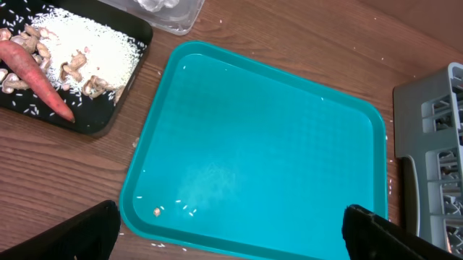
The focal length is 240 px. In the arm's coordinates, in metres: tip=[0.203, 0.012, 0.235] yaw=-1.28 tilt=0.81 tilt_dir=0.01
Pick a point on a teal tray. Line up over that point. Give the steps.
Teal tray: at (261, 151)
Where the gripper would land: (180, 208)
Offset right in the picture ≈ 0.119 m
Offset up in the picture ≈ 0.088 m
Picture right, in the arm's axes = (cos(yaw), sin(yaw)) = (cos(-1.28), sin(-1.28)) = (0.287, -0.958)
Picture up, in the arm's axes = (-sin(yaw), cos(yaw)) = (0.958, 0.287)
Move = offset right × picture right + offset up × picture up = 0.119 × (0.287, -0.958) + 0.088 × (0.958, 0.287) = (0.118, -0.089) m
New position = tip + move = (0.203, 0.012) + (0.118, -0.089) = (0.321, -0.077) m
Distance to move = √(0.118² + (-0.089)²) = 0.148 m
Lined up before the move (within 0.02 m)? 0.148 ≥ 0.02, so no
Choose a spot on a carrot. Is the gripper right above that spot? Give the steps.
Carrot: at (15, 56)
Where the gripper would land: (180, 208)
Offset right in the picture ≈ -0.218 m
Offset up in the picture ≈ 0.178 m
Picture right, in the arm's axes = (cos(yaw), sin(yaw)) = (cos(-1.28), sin(-1.28)) = (0.287, -0.958)
Picture up, in the arm's axes = (-sin(yaw), cos(yaw)) = (0.958, 0.287)
Move = offset right × picture right + offset up × picture up = -0.218 × (0.287, -0.958) + 0.178 × (0.958, 0.287) = (0.108, 0.260) m
New position = tip + move = (0.203, 0.012) + (0.108, 0.260) = (0.311, 0.272) m
Distance to move = √(0.108² + 0.260²) = 0.282 m
Lined up (within 0.02 m)? 0.282 ≥ 0.02, so no
